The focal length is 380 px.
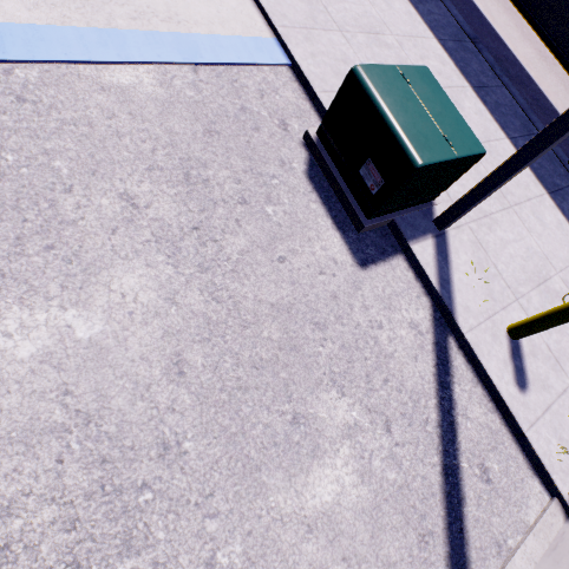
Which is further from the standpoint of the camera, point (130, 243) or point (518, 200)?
point (518, 200)

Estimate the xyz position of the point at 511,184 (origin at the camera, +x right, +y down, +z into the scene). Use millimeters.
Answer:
(3841, -1680, 6042)

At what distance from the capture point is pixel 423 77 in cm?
440

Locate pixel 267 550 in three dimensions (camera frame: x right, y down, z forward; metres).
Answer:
(-0.12, 2.03, 2.91)

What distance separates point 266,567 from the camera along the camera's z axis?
2.86 metres

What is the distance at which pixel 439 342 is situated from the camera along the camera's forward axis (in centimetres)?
431

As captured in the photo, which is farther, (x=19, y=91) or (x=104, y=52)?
(x=104, y=52)

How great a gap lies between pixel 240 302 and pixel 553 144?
3449mm

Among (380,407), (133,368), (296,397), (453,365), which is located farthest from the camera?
(453,365)

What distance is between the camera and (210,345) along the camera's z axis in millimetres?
3418

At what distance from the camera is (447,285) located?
454 centimetres

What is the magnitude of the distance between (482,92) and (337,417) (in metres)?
6.95

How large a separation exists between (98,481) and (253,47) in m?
5.34

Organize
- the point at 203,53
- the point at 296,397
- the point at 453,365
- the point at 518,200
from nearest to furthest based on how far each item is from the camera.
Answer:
the point at 296,397, the point at 453,365, the point at 203,53, the point at 518,200

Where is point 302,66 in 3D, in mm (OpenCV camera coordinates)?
(282, -3070, 5320)

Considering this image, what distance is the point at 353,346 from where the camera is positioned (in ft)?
12.8

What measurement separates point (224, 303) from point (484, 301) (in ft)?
10.8

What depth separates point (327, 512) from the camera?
10.3ft

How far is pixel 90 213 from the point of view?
356 cm

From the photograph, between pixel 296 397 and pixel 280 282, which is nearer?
pixel 296 397

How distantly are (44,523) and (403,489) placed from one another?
9.24ft

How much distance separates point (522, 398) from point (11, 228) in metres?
5.39

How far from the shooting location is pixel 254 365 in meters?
3.47
